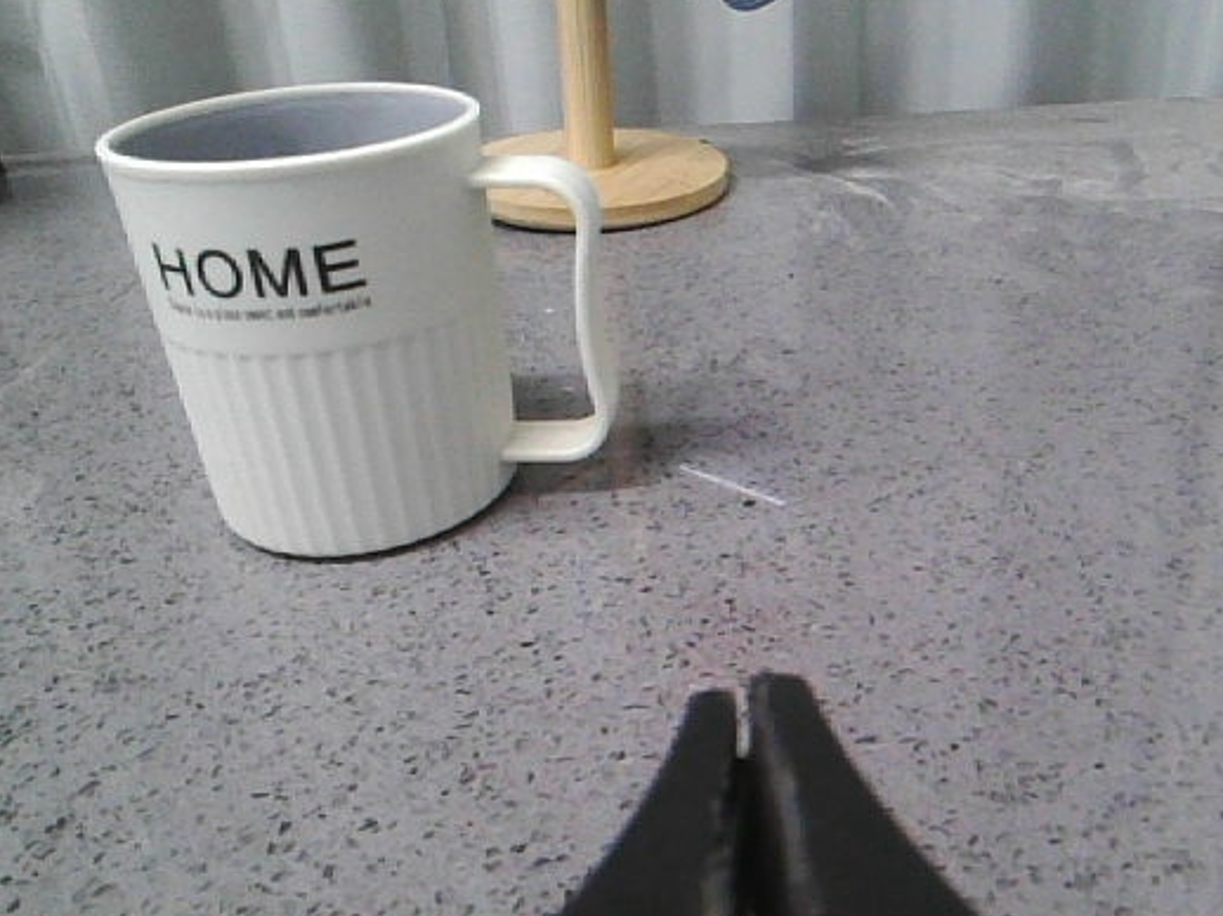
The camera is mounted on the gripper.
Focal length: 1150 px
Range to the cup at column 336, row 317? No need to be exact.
It's 24 cm away.
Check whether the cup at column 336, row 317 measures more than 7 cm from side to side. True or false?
True
